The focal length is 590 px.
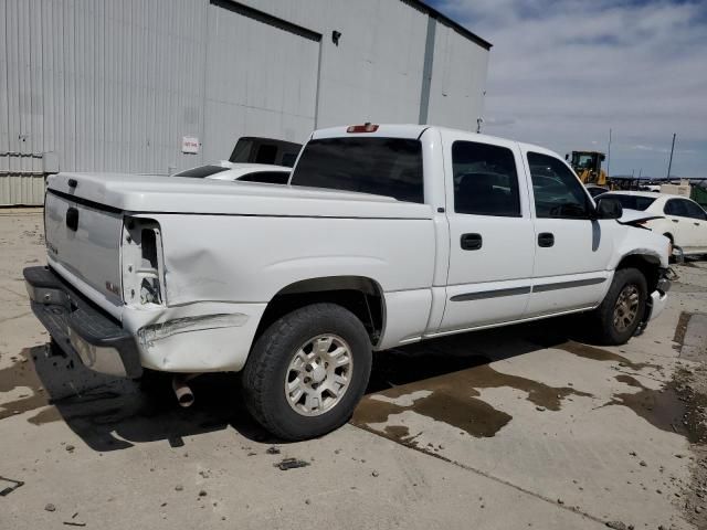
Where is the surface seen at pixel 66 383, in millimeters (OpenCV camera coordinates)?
(-2054, 851, 4254)

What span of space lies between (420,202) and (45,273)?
8.33 feet

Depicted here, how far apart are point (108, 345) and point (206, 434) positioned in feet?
3.65

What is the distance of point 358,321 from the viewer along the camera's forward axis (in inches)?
143

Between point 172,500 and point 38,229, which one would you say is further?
point 38,229

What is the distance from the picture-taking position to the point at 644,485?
3.41 m

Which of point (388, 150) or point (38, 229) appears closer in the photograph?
point (388, 150)

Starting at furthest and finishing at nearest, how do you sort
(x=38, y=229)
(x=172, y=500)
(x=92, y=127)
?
(x=92, y=127) > (x=38, y=229) > (x=172, y=500)

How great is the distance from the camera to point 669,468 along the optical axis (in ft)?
11.9

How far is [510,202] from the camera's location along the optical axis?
462 cm

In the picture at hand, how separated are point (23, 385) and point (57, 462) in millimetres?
1233

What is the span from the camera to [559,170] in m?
5.25

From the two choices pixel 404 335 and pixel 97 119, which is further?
pixel 97 119

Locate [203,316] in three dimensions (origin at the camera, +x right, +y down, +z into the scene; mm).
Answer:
(-749, 257, 2969)

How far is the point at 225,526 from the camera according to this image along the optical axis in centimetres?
274

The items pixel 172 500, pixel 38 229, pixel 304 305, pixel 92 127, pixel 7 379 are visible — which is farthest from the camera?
pixel 92 127

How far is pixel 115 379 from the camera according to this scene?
4.38 meters

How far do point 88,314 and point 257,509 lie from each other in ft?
4.46

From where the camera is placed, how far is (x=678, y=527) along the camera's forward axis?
302 centimetres

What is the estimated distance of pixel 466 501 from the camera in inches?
122

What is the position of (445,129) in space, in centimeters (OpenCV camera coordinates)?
(65, -96, 421)

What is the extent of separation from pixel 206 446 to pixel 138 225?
4.69 ft

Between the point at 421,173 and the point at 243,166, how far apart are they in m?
5.07
